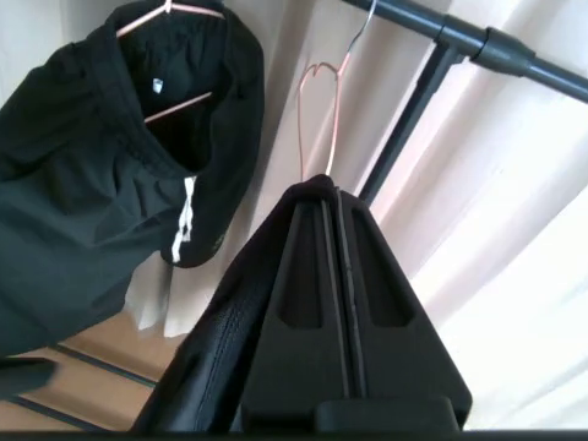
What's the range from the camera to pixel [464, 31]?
The camera is 378 millimeters from pixel [464, 31].
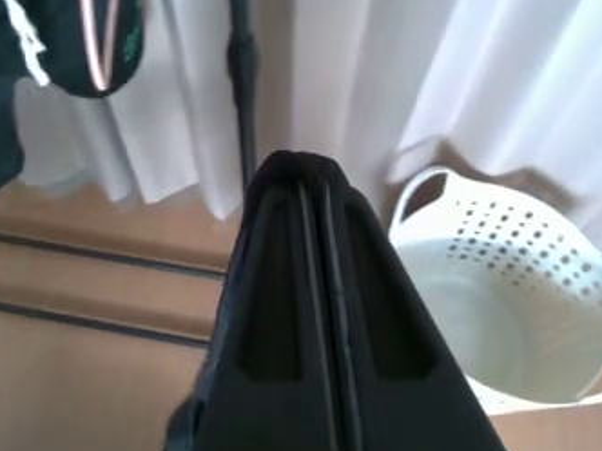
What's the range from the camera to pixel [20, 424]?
The camera is 1140 millimeters from pixel [20, 424].
